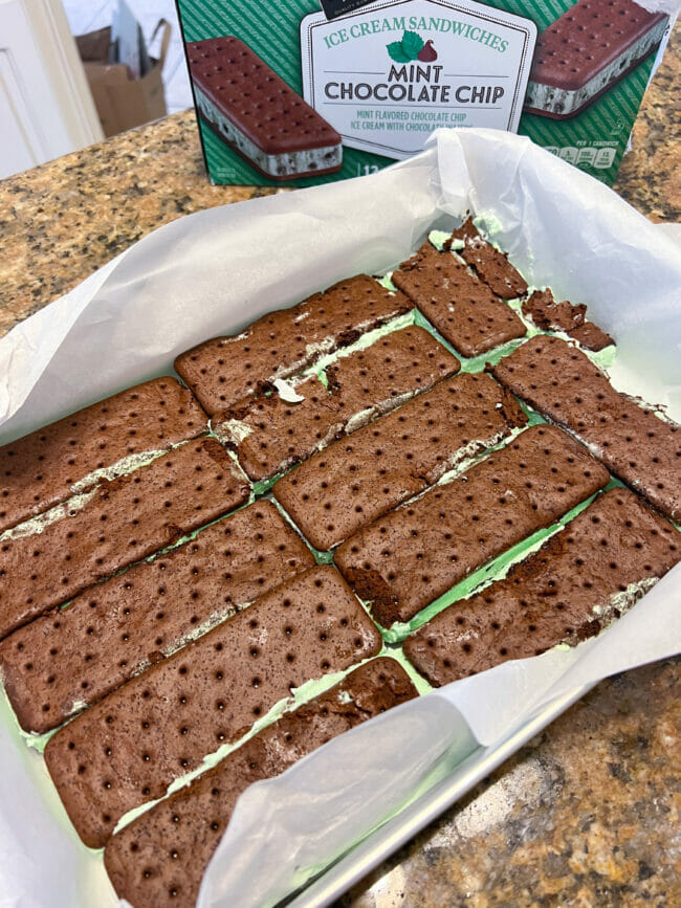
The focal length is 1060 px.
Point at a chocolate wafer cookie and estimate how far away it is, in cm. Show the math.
Location: (205, 699)
Endpoints: (61, 796), (353, 598)
Apparent span = sqrt((353 - 61)^2 + (796 - 598)^2) = 353 px
Actual span: about 10.5 cm
Distance = focal length * actual span / apparent span = 1060 * 10.5 / 353 = 31.5 cm
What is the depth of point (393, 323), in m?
0.393
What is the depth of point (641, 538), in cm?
34.0
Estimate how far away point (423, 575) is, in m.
0.334
